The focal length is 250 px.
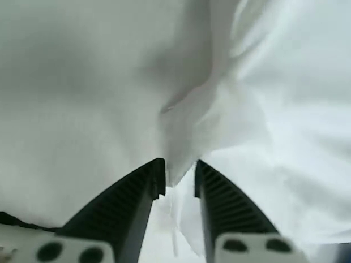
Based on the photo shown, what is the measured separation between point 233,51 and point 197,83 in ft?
0.091

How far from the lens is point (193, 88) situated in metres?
0.159

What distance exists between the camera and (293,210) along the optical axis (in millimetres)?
195

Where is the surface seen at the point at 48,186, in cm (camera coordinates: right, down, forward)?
(-8.5, 3.6, 17.2)

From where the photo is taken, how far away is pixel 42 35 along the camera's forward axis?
0.143 meters

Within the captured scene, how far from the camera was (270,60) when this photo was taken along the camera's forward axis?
0.154 m

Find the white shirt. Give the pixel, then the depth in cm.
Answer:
(197, 125), 16.2 cm

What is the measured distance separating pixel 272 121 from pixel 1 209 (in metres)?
0.190

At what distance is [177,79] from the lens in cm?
15.7

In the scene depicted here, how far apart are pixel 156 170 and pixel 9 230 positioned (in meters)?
0.123

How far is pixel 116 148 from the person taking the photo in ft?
0.550

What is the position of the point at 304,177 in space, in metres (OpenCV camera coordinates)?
(0.095, 0.034, 0.186)

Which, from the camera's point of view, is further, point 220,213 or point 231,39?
point 231,39

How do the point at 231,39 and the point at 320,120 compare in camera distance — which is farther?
the point at 320,120

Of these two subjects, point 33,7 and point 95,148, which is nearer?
point 33,7

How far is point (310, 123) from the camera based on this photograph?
0.173m

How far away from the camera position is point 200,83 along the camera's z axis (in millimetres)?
158

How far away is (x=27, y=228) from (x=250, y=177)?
157 millimetres
